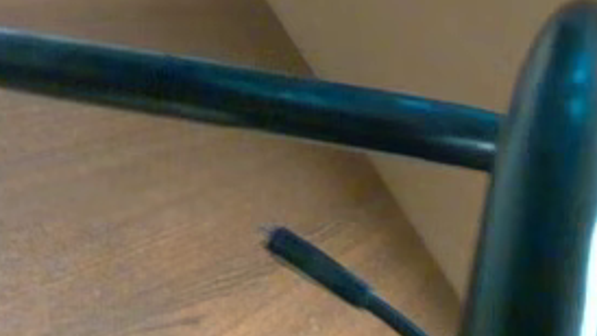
Seen from the camera, point (27,300) lies at a depth of 0.459m.
From the look of it, point (364,42) is 0.846m from the camera.
In this image, the depth of point (136,273) is roughly 0.525m.
